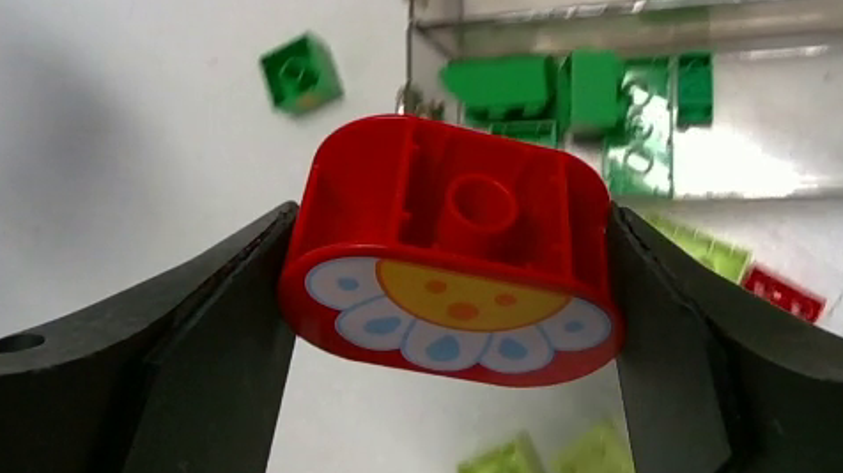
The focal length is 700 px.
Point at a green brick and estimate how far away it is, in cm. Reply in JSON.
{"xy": [595, 472], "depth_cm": 29.1}
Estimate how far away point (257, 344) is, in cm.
11.4
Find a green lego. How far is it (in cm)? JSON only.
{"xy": [300, 71], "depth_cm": 36.8}
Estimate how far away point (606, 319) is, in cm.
12.2
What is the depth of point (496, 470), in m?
0.303
